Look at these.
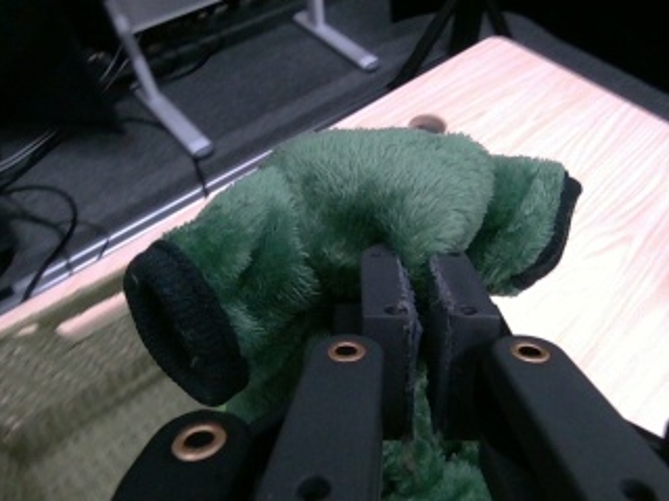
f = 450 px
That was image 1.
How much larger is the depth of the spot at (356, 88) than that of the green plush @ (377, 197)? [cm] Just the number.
162.5
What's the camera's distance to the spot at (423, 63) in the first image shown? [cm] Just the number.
177.0
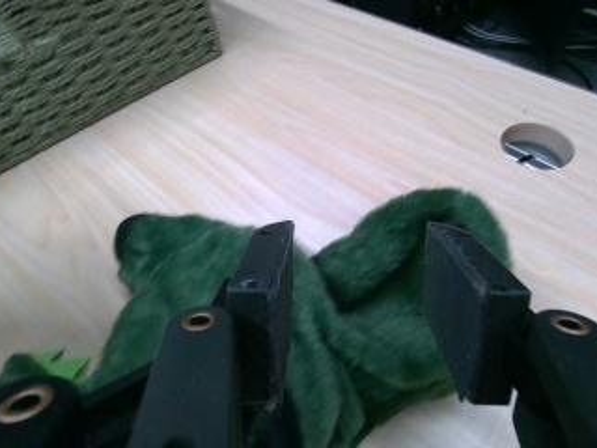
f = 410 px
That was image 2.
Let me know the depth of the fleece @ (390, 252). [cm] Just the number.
18.6
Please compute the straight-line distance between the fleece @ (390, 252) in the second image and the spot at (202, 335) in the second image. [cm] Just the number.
13.3
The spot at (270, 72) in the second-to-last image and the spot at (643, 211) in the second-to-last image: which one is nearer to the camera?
spot at (643, 211) in the second-to-last image
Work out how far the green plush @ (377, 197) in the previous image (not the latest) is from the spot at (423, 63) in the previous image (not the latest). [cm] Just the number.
184.4
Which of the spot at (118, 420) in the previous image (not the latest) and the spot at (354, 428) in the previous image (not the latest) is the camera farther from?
spot at (118, 420) in the previous image (not the latest)
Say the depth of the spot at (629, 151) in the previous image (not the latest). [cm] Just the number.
55.2
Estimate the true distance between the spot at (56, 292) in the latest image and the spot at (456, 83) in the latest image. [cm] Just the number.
33.4
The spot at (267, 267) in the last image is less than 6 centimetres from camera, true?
No.
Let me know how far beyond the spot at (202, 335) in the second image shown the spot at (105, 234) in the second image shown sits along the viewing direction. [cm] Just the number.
21.0
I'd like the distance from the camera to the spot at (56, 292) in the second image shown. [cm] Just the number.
25.2
